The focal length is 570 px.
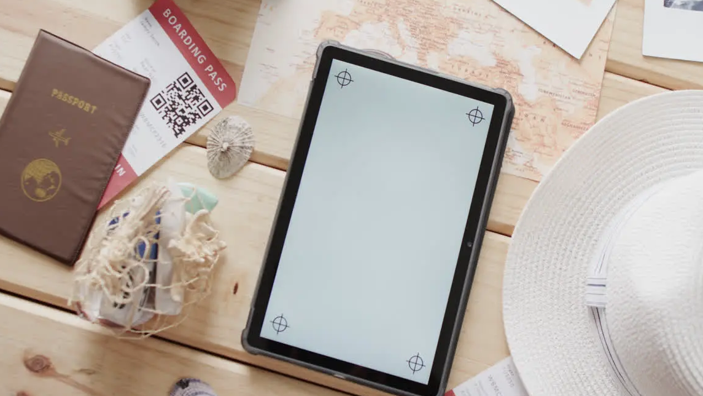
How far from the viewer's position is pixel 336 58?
0.59m

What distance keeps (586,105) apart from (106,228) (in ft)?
1.71

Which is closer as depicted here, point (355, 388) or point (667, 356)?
point (667, 356)

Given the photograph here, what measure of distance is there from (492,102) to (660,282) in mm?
236

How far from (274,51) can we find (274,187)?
15 centimetres

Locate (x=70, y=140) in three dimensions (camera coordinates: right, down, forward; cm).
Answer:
(-30, -6, 61)

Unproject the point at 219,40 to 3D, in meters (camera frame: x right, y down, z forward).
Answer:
(-0.15, -0.17, 0.64)

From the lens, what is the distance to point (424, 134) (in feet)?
1.93

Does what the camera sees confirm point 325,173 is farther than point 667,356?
Yes

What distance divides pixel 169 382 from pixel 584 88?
56 cm

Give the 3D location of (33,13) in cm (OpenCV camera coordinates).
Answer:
(-35, -20, 64)

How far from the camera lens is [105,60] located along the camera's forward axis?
63 centimetres

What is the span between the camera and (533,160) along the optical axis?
630mm

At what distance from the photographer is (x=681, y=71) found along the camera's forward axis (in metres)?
0.65

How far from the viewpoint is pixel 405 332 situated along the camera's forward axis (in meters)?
0.58

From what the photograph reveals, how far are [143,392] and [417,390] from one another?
29cm

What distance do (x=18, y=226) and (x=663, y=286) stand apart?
2.06ft

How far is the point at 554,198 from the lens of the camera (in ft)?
1.96

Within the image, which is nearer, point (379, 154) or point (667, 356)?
point (667, 356)

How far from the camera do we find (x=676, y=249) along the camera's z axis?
477 mm

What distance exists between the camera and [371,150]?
59 centimetres
